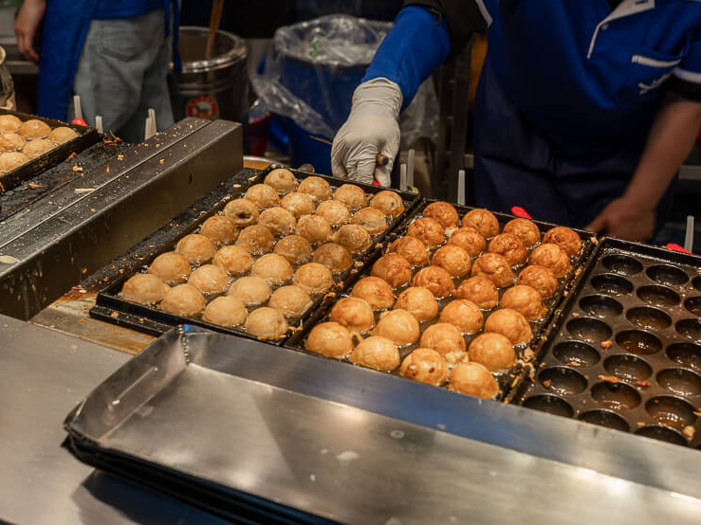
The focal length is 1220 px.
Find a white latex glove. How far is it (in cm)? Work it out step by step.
Pixel: (369, 134)
Edges: (357, 181), (384, 78)
Span in the image = sqrt((384 - 357)^2 + (181 - 78)^2) = 106 px
Real span ≈ 16.5 cm
Distance = focal length * real span / span in the image = 1220 * 16.5 / 106 = 189.9 cm
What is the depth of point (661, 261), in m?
1.674
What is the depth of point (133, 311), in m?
1.542
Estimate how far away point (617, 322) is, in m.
1.573
